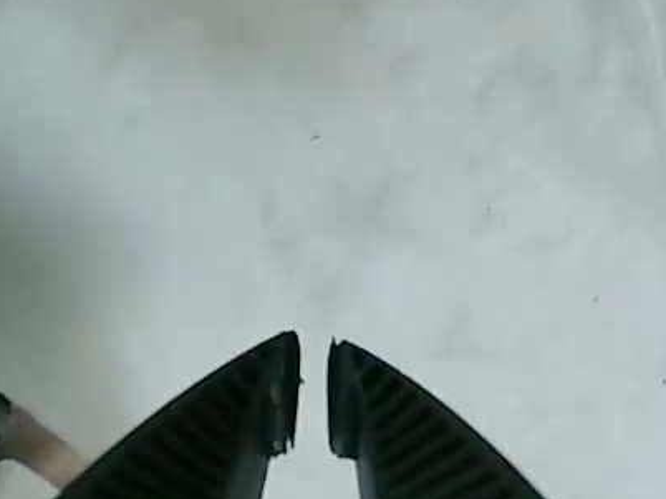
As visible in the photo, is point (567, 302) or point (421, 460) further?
point (567, 302)

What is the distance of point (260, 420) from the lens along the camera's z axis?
0.388 ft

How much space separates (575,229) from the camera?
17.5cm

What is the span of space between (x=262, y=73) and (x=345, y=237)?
0.137 feet

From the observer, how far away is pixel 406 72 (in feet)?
0.54

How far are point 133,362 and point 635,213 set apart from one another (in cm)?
12.7

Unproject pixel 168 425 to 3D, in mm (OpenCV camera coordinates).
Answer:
(-24, 26, 110)

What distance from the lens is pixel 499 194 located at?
17.3 cm

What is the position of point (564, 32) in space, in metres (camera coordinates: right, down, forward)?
(0.049, -0.046, 0.161)

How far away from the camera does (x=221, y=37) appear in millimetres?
163

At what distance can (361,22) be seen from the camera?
0.16 metres

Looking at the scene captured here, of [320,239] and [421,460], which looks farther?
[320,239]

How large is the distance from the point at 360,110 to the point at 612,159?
2.30 inches

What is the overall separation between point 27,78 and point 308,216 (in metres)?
0.07

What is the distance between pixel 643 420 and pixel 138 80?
151 millimetres

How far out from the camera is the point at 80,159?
17.2 cm

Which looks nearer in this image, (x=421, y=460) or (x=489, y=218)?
(x=421, y=460)

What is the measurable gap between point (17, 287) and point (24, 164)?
0.03 metres

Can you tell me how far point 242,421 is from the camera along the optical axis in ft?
0.37

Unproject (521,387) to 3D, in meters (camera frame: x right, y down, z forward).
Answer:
(0.048, 0.035, 0.190)

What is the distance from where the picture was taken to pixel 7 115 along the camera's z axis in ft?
0.56
